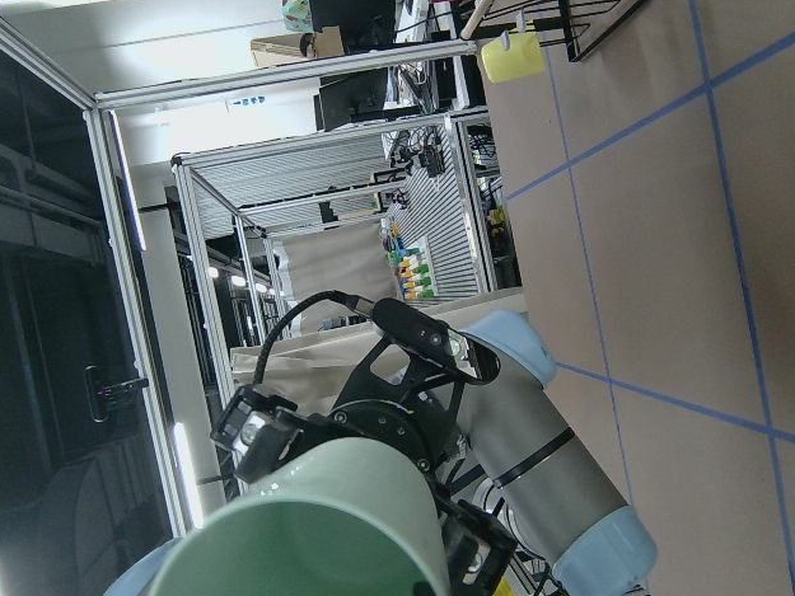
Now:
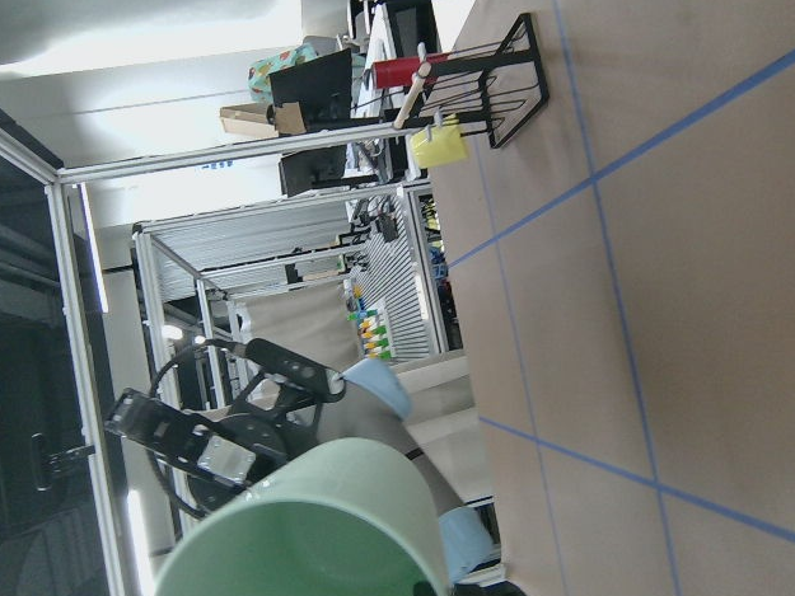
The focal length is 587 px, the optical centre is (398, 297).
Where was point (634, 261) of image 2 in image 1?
[757, 180]
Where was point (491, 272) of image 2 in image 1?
[561, 202]
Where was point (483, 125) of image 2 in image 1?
[561, 33]
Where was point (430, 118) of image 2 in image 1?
[505, 25]
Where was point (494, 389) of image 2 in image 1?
[556, 327]
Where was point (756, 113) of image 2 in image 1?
out of view
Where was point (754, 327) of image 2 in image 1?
out of view
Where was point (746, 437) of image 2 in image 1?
out of view
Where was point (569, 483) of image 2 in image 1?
[645, 426]
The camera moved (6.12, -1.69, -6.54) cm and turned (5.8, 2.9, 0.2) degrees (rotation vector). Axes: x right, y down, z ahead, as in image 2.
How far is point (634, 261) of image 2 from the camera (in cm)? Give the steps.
Same point in image 1: (757, 180)
Lens distortion: small
With the camera's turn undone = (757, 180) rotated by (-5.8, -2.9, -0.2) degrees = (712, 242)
Shift in x = 712 - 634 = 78 px
Pixels from centre = 712 - 398 = 314 px
Depth = (focal length * move right - pixels from centre * move ahead) / shift = (587 * 6.12 - 314 * (-6.54)) / 78 = (3592.44 - (-2053.56)) / 78 = 5646 / 78 = 72.4 cm
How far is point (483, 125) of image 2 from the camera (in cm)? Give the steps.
Same point in image 1: (561, 33)
Lens distortion: small
With the camera's turn undone = (561, 33) rotated by (-5.8, -2.9, -0.2) degrees = (523, 104)
Shift in x = 523 - 483 = 40 px
Pixels from centre = 523 - 398 = 125 px
Depth = (focal length * move right - pixels from centre * move ahead) / shift = (587 * 6.12 - 125 * (-6.54)) / 40 = (3592.44 - (-817.5)) / 40 = 4409.94 / 40 = 110.2 cm
